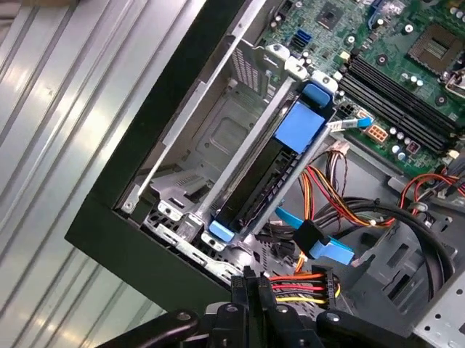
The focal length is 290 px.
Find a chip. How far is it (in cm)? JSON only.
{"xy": [437, 48], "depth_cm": 29.6}
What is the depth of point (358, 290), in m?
0.319
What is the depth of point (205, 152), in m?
0.343
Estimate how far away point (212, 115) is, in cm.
33.8
